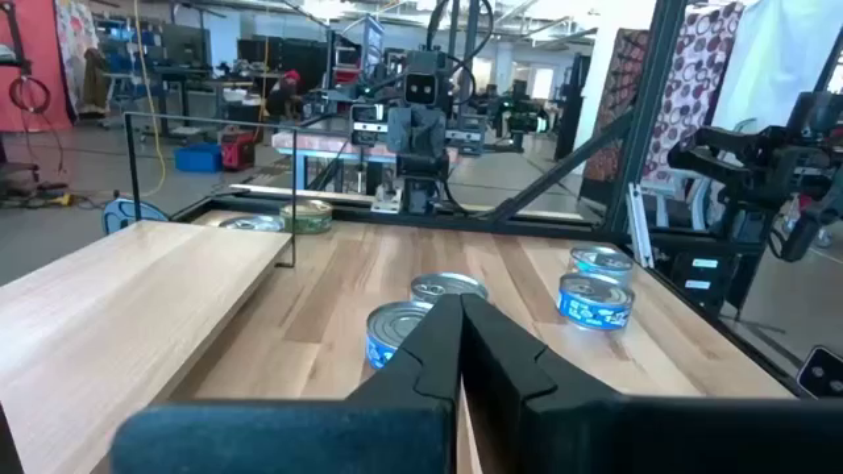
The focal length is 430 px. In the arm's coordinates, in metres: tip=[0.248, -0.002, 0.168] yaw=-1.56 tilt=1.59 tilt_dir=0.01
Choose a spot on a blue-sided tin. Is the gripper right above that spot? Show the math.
Blue-sided tin: pixel (596, 300)
Going straight down, the gripper lands: below the picture
Error right in the picture ≈ 0.192 m
Error up in the picture ≈ 0.333 m
Picture right, in the arm's axes = (cos(yaw), sin(yaw)) = (cos(-1.56), sin(-1.56)) = (0.011, -1.000)
Picture up, in the arm's axes = (-sin(yaw), cos(yaw)) = (1.000, 0.011)
Move = error right * picture right + error up * picture up = 0.192 * (0.011, -1.000) + 0.333 * (1.000, 0.011) = (0.335, -0.188) m
Goal = tip + move = (0.248, -0.002) + (0.335, -0.188) = (0.583, -0.190) m
Distance to move = sqrt(0.335^2 + (-0.188)^2) = 0.384 m
Lined up (within 0.02 m)? 0.384 >= 0.02, so no
